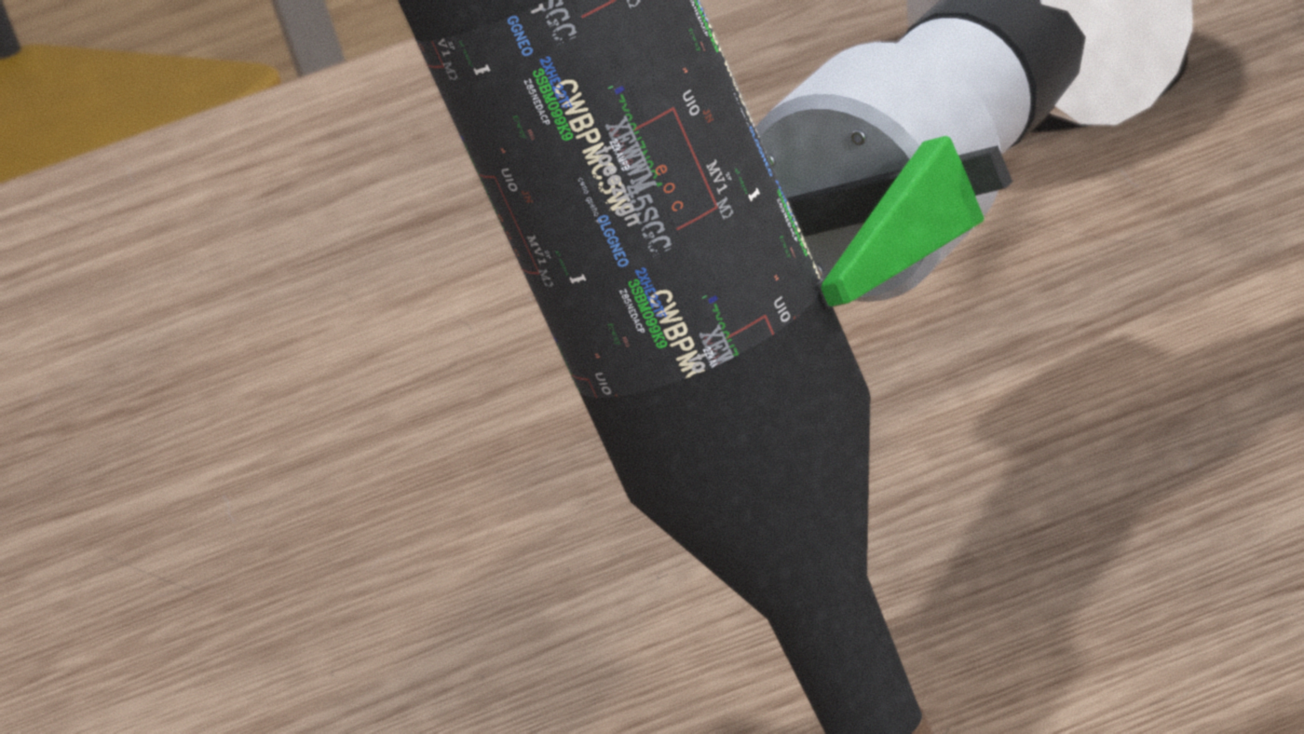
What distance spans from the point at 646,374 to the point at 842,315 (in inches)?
14.49

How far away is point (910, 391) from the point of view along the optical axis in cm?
117.2

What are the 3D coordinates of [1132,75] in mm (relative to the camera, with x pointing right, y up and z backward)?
(162, 98, -1082)

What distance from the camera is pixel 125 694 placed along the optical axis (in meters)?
1.136

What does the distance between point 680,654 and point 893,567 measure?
77 millimetres

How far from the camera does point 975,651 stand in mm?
1016

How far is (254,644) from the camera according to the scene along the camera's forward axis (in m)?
1.142

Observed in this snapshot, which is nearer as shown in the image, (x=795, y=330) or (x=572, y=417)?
(x=795, y=330)

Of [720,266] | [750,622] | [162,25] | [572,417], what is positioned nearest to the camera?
[720,266]

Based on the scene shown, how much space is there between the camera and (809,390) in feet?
2.911

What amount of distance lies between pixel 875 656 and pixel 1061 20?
0.245 metres

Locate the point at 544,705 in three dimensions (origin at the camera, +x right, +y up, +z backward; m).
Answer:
(-0.035, -0.111, -1.056)

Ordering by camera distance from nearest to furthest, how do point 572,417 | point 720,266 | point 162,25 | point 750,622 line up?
point 720,266 → point 750,622 → point 572,417 → point 162,25

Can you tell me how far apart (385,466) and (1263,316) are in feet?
1.103

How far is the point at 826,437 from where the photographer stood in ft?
2.921

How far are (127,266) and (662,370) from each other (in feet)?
2.110

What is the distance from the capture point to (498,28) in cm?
85.0

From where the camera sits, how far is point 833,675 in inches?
36.50

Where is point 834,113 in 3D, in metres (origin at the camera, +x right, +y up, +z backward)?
(0.055, 0.076, -0.965)

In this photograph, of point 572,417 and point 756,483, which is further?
point 572,417

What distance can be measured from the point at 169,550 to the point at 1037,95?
390mm

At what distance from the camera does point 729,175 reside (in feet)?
2.862

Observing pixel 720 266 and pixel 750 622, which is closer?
pixel 720 266
